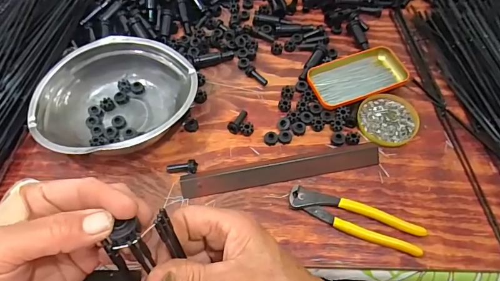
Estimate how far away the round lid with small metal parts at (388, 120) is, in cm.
51.9
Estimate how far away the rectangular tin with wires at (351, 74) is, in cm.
55.0
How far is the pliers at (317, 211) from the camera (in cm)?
44.9
